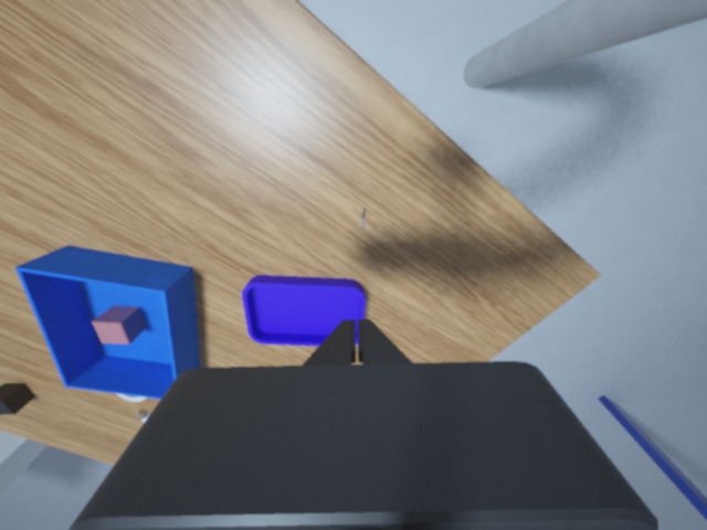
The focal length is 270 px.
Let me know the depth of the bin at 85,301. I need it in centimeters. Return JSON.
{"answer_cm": 37.9}
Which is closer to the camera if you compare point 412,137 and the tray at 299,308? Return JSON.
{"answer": "point 412,137"}
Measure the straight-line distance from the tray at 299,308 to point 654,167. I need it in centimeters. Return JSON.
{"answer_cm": 136.4}
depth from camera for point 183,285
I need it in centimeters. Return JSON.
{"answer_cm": 34.2}
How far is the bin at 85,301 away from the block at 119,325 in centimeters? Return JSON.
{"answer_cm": 8.2}
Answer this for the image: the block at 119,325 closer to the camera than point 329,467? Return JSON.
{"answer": false}
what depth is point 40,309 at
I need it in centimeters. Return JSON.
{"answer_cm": 31.9}
